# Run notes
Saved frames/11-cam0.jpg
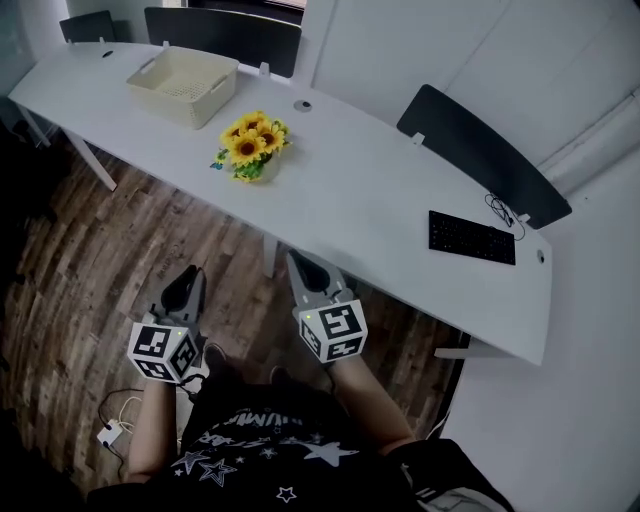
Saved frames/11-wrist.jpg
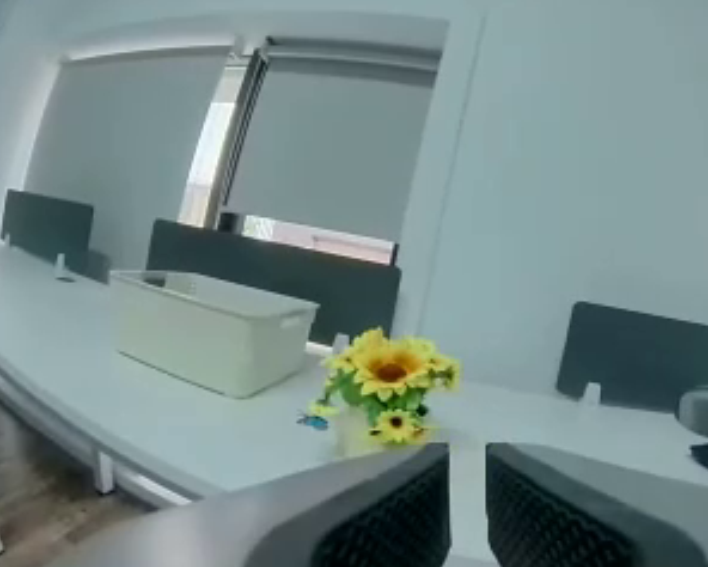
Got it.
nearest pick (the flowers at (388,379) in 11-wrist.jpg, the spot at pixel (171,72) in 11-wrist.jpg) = flowers at (388,379) in 11-wrist.jpg
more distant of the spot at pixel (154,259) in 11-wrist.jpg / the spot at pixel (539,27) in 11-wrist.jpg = spot at pixel (154,259) in 11-wrist.jpg
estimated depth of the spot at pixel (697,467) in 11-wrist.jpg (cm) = 37.8
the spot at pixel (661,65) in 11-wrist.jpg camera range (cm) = 72.7
